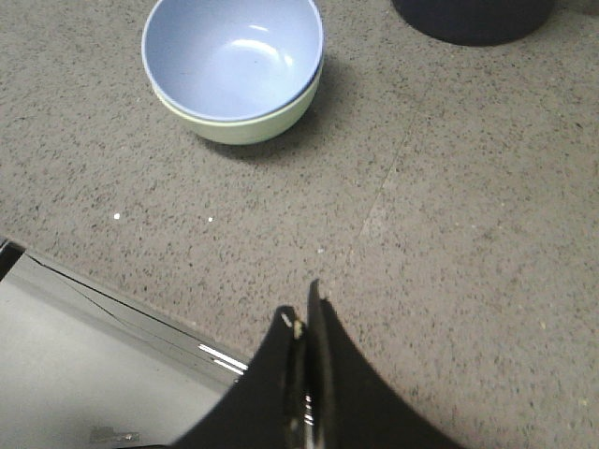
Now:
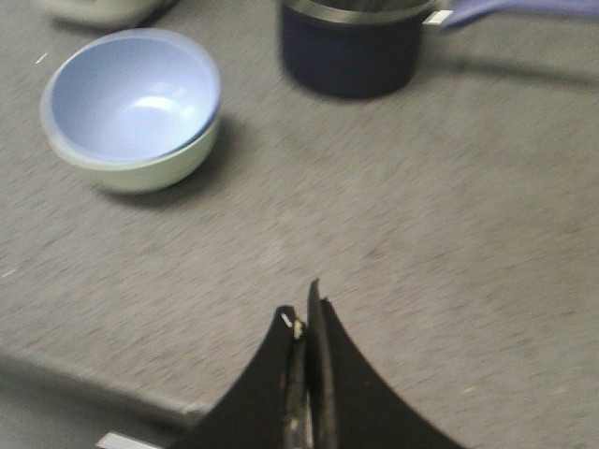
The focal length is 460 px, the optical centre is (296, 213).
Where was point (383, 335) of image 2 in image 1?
[491, 328]
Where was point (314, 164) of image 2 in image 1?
[426, 121]
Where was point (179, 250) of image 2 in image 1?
[278, 209]
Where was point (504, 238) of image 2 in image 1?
out of view
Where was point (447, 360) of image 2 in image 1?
[560, 365]
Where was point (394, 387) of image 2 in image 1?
[499, 387]
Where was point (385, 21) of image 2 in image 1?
out of view
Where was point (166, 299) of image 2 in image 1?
[266, 262]
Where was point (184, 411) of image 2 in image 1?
hidden
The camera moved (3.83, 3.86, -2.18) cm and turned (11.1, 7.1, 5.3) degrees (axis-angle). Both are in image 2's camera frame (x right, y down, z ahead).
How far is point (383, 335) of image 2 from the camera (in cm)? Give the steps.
In image 1: (491, 328)
Lens distortion: small
Corrected for the turn = (491, 328) rotated by (-11.1, -7.1, -5.3) degrees = (451, 404)
Shift in y = 404 - 335 = 69 px
Pixels from centre = 404 - 213 = 191 px
Depth = (focal length × move down - pixels from centre × move ahead) / shift = (460 × 3.86 - 191 × (-2.18)) / 69 = (1775.6 - (-416.38)) / 69 = 2191.98 / 69 = 31.8 cm
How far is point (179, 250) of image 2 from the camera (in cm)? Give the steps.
In image 1: (278, 209)
Lens distortion: small
Corrected for the turn = (278, 209) rotated by (-11.1, -7.1, -5.3) degrees = (223, 304)
Shift in y = 304 - 250 = 54 px
Pixels from centre = 304 - 213 = 91 px
Depth = (focal length × move down - pixels from centre × move ahead) / shift = (460 × 3.86 - 91 × (-2.18)) / 54 = (1775.6 - (-198.38)) / 54 = 1973.98 / 54 = 36.6 cm
